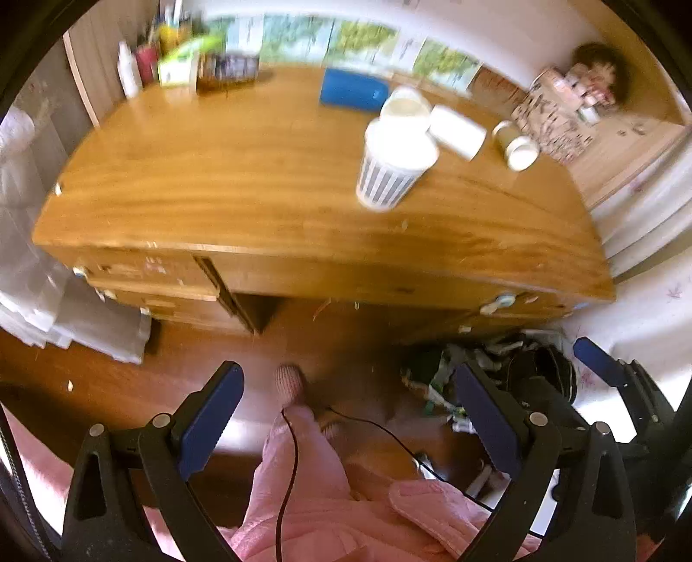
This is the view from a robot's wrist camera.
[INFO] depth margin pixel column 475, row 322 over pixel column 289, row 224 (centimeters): 31
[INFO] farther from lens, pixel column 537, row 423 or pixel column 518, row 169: pixel column 518, row 169
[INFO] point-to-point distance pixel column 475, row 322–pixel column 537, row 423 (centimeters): 56
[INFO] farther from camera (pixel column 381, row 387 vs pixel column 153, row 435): pixel column 381, row 387
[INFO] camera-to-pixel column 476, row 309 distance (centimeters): 46
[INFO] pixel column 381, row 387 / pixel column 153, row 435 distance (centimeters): 95
